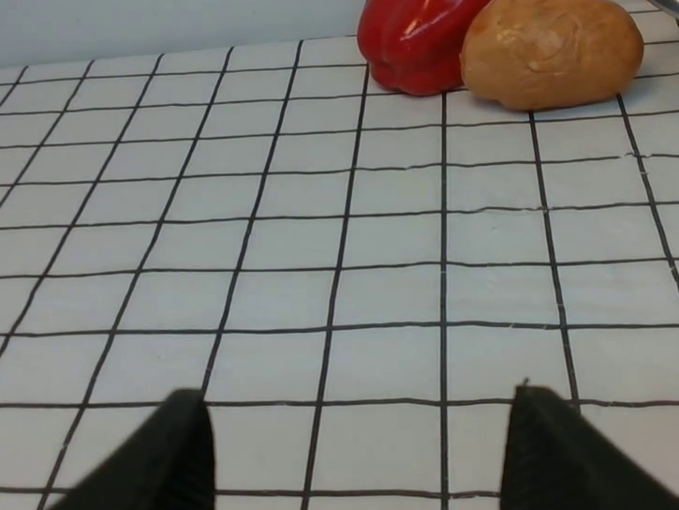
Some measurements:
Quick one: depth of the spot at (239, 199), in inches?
Estimated at 16.4 in.
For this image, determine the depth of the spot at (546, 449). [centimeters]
9.9 cm or so.
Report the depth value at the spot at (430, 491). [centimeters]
Its depth is about 27.9 cm.
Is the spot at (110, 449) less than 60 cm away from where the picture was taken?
yes
